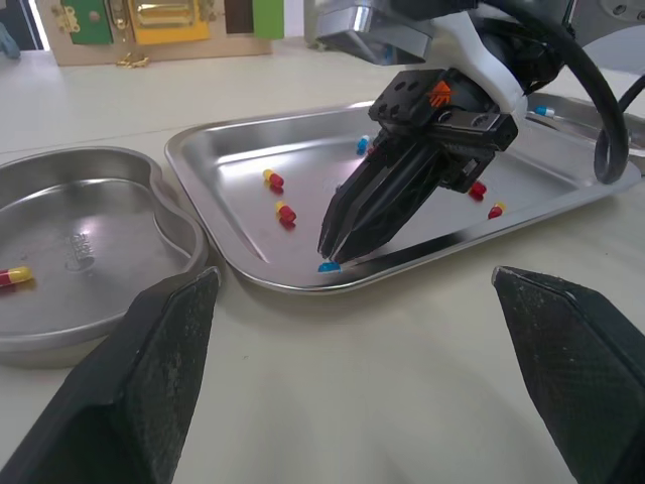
> depth from camera for the point at [305, 363]
A) 16.2 cm
B) 10.0 cm
A
> Answer this for the image: the point at [408, 460] closer to the camera than the point at [48, 292]?
A) Yes
B) No
A
> Give me the depth of the point at [347, 274].
A) 26.5 cm
B) 16.5 cm
B
> Checking: how far is the point at [438, 367] from my camera right now?
A) 16.5 cm
B) 7.6 cm
A
